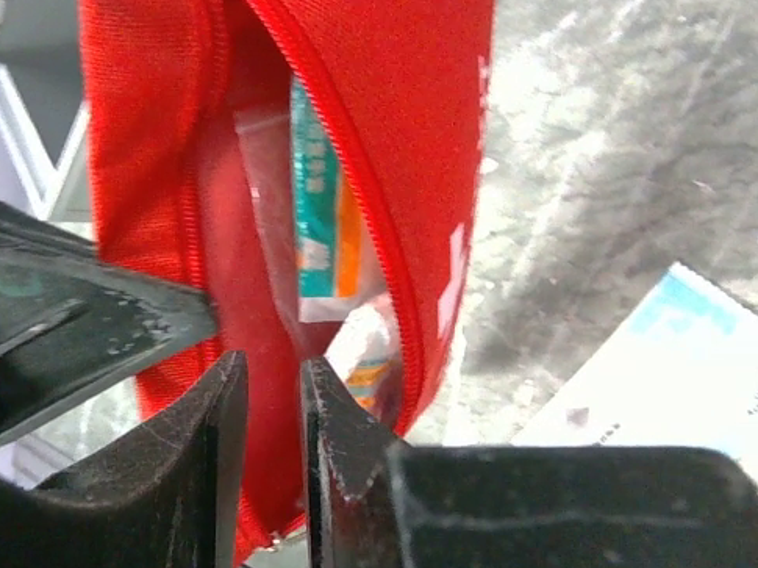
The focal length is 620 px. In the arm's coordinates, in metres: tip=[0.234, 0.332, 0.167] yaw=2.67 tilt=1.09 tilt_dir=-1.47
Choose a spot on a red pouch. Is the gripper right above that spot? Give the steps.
Red pouch: at (377, 16)
Going straight down, the gripper lands at: (558, 323)
Offset right in the picture ≈ 0.019 m (as if seen from straight overhead; perspective puts the point's pixel left of the landing spot)
Offset up in the picture ≈ 0.080 m
Picture right, in the arm's axes = (cos(yaw), sin(yaw)) = (cos(2.67), sin(2.67)) = (-0.891, 0.454)
Picture up, in the arm's axes = (-sin(yaw), cos(yaw)) = (-0.454, -0.891)
Move = offset right * picture right + offset up * picture up = 0.019 * (-0.891, 0.454) + 0.080 * (-0.454, -0.891) = (-0.053, -0.063) m
New position = tip + move = (0.234, 0.332) + (-0.053, -0.063) = (0.181, 0.269) m
Length of the move = sqrt((-0.053)^2 + (-0.063)^2) = 0.082 m
Lined up (within 0.02 m)? 0.082 >= 0.02, so no
